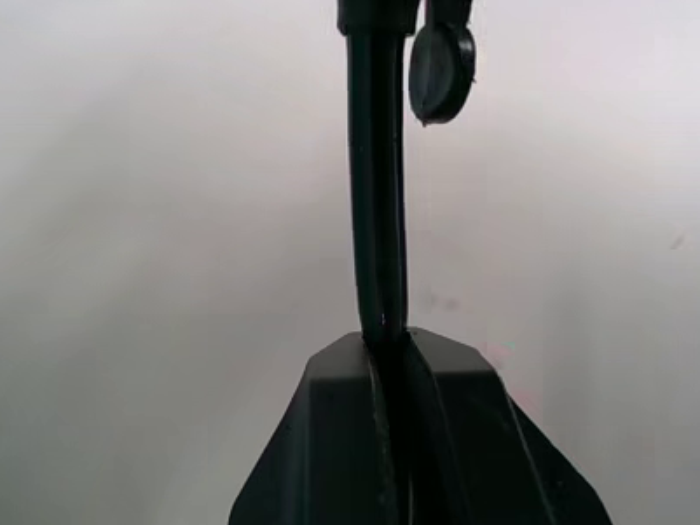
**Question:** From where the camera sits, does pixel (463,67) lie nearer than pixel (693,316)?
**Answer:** yes

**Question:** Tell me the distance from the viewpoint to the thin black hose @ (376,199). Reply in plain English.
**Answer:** The distance between the camera and the thin black hose @ (376,199) comes out to 86 mm.

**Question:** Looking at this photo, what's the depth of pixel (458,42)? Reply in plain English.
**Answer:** Relative to the camera, pixel (458,42) sits at a depth of 90 mm.

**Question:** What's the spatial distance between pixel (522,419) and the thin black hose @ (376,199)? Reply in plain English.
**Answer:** Straight-line distance, pixel (522,419) to the thin black hose @ (376,199): 31 mm.

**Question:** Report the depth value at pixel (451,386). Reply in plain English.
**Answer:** The distance from the camera to pixel (451,386) is 75 mm.

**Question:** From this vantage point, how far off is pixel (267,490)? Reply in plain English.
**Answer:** The distance from the camera to pixel (267,490) is 66 mm.

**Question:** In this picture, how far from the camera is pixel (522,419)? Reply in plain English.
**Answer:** In this image, the depth of pixel (522,419) is roughly 75 mm.

